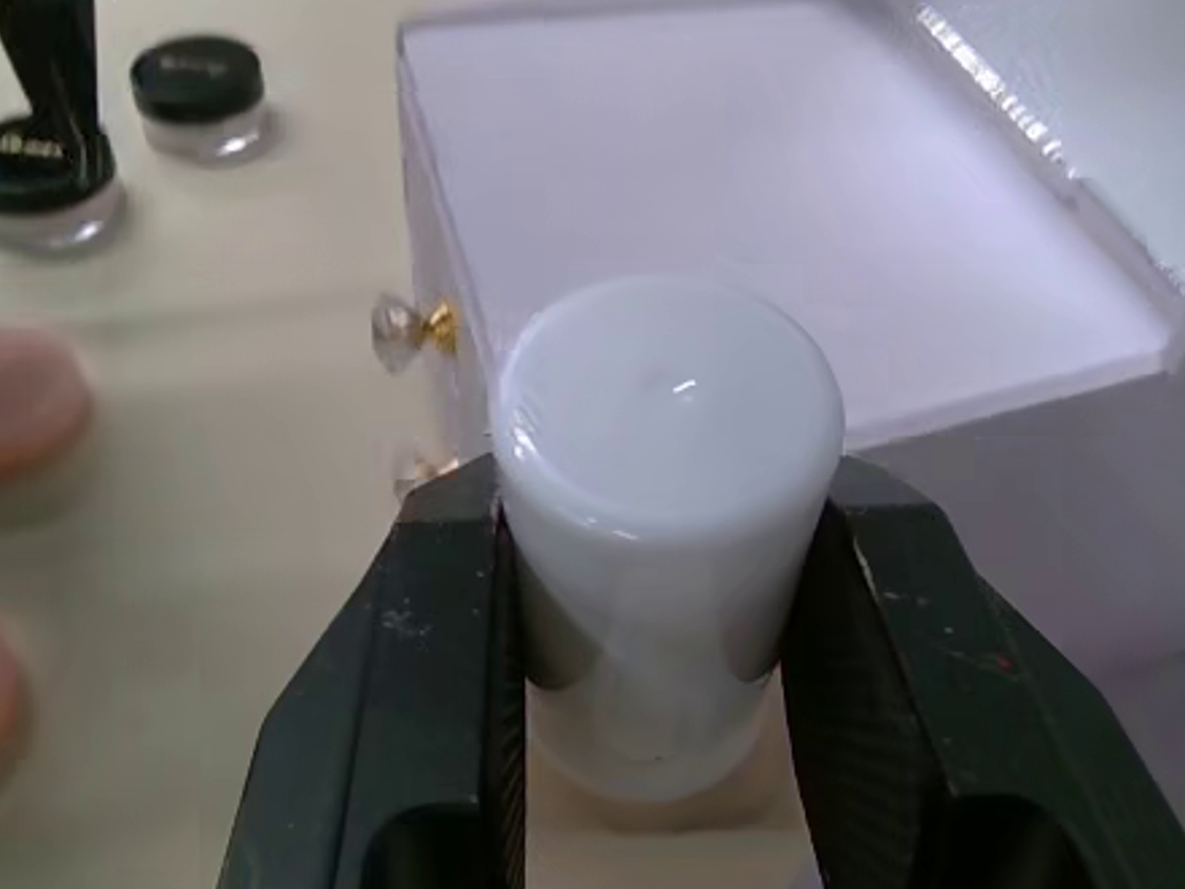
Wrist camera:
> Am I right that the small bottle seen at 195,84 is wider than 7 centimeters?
no
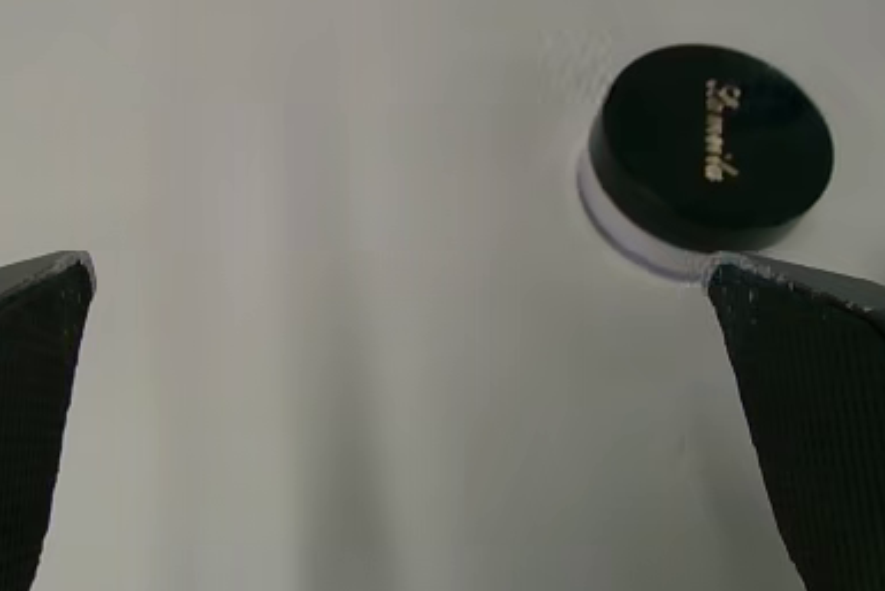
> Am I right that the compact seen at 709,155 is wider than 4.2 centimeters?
yes
